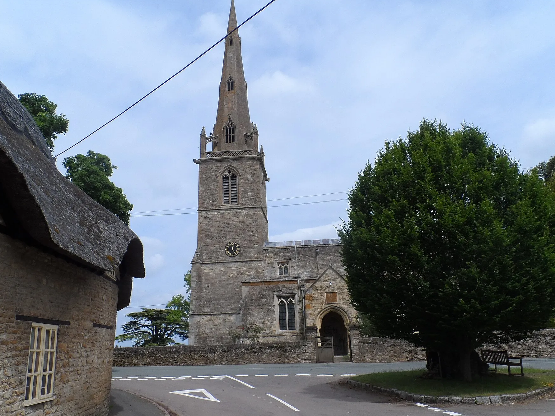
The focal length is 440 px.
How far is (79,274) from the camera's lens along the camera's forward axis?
27.0 ft

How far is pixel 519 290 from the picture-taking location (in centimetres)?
1159

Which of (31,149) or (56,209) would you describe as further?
(31,149)

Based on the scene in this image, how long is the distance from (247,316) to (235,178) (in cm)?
1316

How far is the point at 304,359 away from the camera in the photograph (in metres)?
26.6

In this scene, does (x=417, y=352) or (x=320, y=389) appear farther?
(x=417, y=352)

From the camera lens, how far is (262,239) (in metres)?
39.5

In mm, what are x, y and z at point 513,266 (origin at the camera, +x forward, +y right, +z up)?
(11621, 6316, -1570)

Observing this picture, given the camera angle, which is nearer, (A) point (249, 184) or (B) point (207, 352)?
(B) point (207, 352)

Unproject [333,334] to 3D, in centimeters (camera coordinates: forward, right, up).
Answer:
(3467, 444, -1007)

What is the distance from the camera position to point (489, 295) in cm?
1127

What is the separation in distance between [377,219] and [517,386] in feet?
20.0

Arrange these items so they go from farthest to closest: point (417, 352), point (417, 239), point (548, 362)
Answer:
point (417, 352) → point (548, 362) → point (417, 239)

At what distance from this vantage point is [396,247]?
41.0 feet

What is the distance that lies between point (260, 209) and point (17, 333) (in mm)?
33708

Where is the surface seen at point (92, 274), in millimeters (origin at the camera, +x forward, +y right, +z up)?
(8903, -3723, -1331)

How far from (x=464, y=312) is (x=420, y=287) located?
50.3 inches

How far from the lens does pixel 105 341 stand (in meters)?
9.94

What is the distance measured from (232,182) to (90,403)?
1297 inches

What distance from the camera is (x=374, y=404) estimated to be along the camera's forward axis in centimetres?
1137

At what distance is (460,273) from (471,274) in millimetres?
412

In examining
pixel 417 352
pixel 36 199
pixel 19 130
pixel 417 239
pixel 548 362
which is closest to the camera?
pixel 36 199

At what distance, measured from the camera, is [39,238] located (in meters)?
6.07
